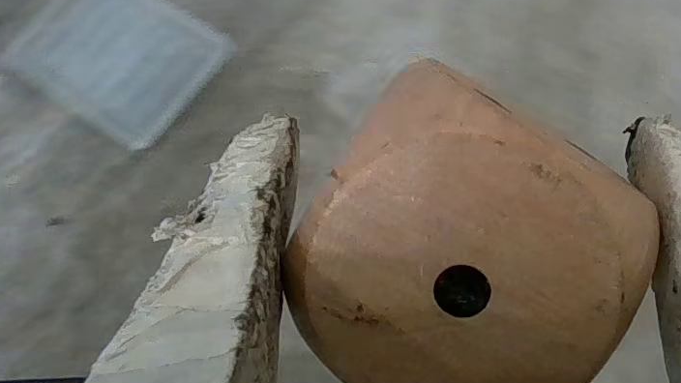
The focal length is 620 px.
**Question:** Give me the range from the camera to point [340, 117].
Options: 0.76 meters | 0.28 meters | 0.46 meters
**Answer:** 0.76 meters

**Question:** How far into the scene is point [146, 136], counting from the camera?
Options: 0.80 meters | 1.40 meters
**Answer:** 0.80 meters

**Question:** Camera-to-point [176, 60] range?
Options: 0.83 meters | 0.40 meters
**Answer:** 0.83 meters

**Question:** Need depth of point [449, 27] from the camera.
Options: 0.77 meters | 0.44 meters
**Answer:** 0.77 meters

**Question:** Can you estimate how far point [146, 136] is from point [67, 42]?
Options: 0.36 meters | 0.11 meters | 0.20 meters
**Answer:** 0.20 meters

